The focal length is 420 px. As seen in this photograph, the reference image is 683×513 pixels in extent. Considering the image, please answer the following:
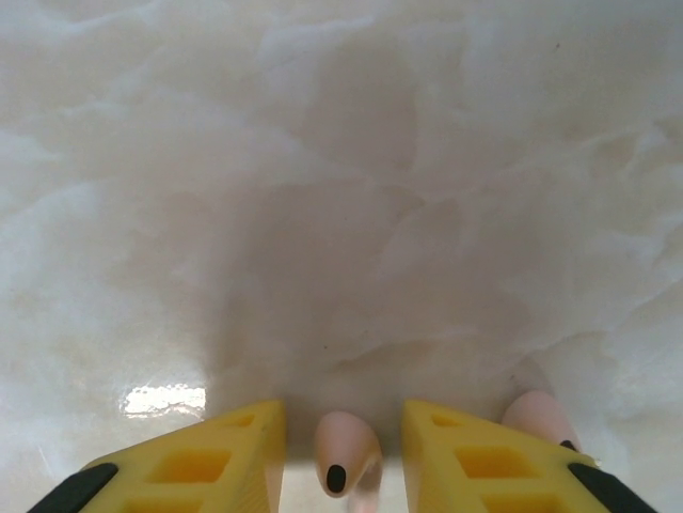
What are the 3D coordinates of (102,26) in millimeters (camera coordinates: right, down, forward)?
(-44, -43, 76)

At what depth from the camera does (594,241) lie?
85 millimetres

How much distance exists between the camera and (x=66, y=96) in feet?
0.257

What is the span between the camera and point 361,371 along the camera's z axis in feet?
0.298

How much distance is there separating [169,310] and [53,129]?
41mm

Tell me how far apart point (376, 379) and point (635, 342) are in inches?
2.23

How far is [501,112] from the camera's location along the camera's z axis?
0.080 m

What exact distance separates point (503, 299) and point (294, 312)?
44 mm

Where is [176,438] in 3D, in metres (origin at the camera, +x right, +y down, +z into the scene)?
(-0.029, 0.031, 0.072)

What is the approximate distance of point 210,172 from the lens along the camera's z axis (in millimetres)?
82

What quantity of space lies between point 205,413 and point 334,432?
0.097 feet

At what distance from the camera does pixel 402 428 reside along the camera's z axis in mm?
91

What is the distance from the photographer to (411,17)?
76 mm

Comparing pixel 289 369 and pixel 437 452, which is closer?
pixel 437 452

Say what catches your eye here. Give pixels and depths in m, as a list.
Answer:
- pinkish earbud (344, 457): 0.080 m

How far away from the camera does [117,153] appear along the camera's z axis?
0.265ft
